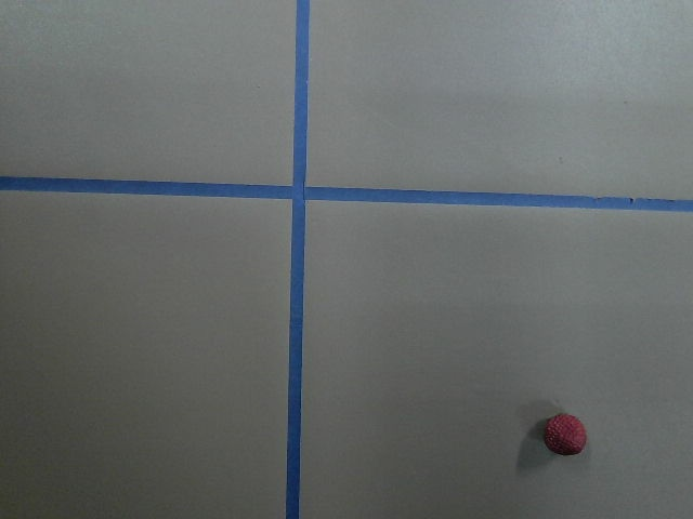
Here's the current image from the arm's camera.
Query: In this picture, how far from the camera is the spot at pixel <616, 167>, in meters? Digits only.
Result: 0.400
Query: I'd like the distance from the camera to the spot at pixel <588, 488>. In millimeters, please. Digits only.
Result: 398
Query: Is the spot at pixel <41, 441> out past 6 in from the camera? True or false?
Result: True
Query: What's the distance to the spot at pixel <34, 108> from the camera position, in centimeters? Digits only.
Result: 36.3
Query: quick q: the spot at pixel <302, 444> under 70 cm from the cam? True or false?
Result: True
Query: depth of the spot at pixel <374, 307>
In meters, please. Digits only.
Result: 0.383
